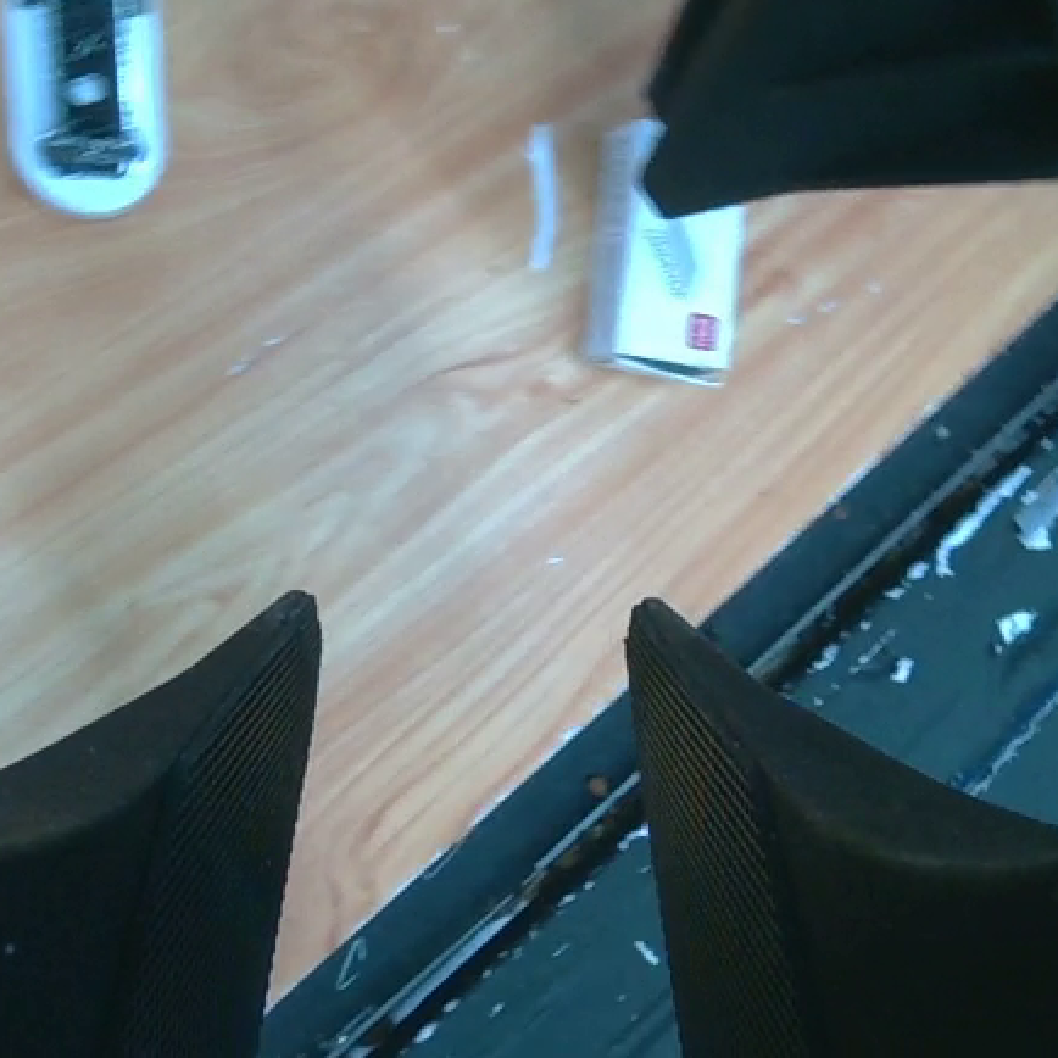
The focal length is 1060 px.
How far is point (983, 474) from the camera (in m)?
0.309
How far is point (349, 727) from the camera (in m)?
0.236
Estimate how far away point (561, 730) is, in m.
0.255
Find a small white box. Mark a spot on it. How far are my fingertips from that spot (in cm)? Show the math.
Where the fingertips would meet: at (469, 615), depth ≈ 14.9 cm
Small white box: at (666, 264), depth ≈ 24.2 cm
Forward = object depth - fingertip depth = 24.2 - 14.9 = 9.3 cm
Right of the fingertips ≈ 4.5 cm
Down from the fingertips ≈ -6.9 cm
Distance = √(forward² + right² + down²) = √(9.3² + 4.5² + (-6.9)²) = 12.4 cm
